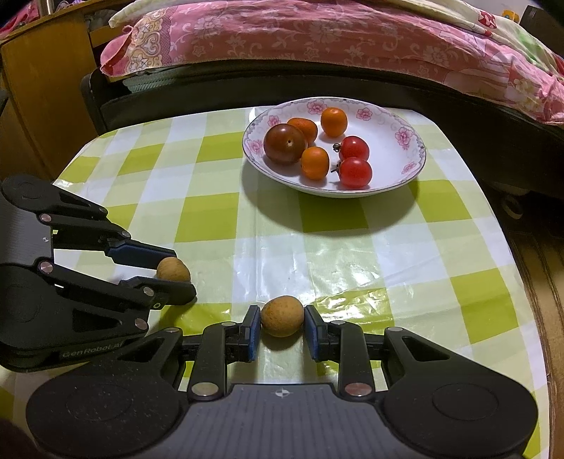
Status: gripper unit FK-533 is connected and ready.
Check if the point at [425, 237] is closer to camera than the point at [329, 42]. yes
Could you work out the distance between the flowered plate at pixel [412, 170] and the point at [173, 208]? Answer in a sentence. The distance is about 22.4 cm.
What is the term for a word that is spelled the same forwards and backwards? Such a word is called a palindrome.
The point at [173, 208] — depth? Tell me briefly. Estimated at 23.5 cm.
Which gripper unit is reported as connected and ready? The gripper unit reported as connected and ready is FK-533.
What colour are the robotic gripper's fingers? Black
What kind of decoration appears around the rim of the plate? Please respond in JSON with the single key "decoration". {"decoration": "pink floral"}
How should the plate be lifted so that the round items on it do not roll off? Keep it level and lift slowly.
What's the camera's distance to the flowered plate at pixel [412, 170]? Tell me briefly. About 20.2 cm.
